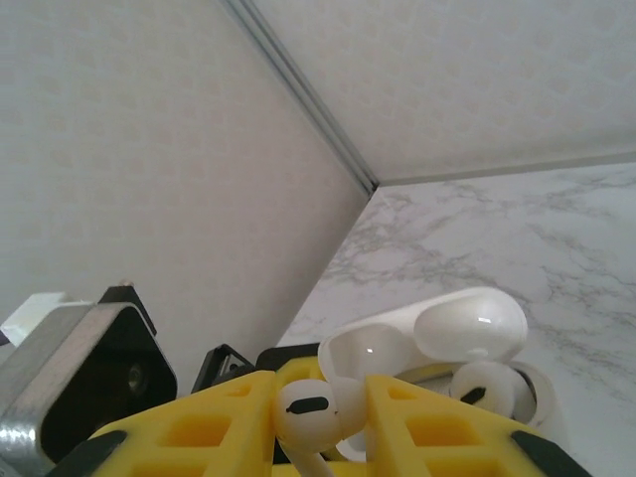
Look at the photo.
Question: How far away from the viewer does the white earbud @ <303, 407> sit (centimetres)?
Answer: 8.0 cm

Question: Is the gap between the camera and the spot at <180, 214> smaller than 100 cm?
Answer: yes

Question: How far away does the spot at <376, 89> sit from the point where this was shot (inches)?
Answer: 28.0 in

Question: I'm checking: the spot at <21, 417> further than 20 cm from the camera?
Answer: no

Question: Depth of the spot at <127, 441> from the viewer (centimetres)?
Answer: 6.1 cm

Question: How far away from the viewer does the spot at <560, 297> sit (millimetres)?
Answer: 457 mm

